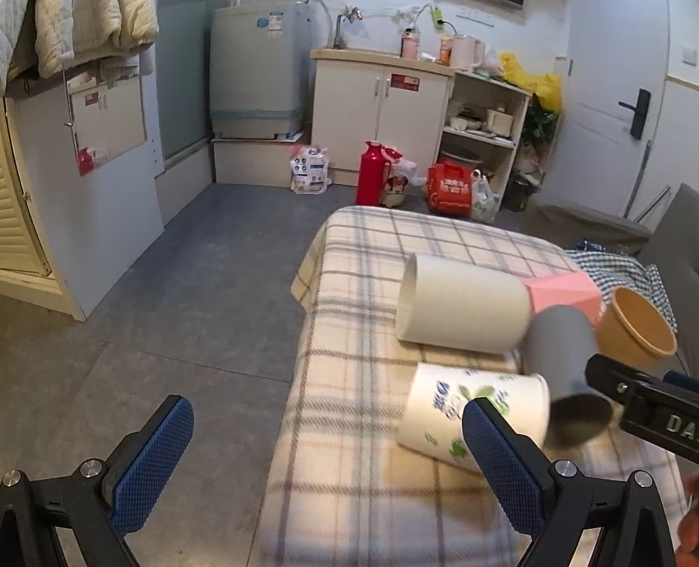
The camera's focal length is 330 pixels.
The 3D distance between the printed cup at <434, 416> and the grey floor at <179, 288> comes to one hundred nine centimetres.
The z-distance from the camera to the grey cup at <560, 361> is nineteen centimetres.
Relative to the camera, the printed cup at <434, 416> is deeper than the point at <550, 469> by ten centimetres.
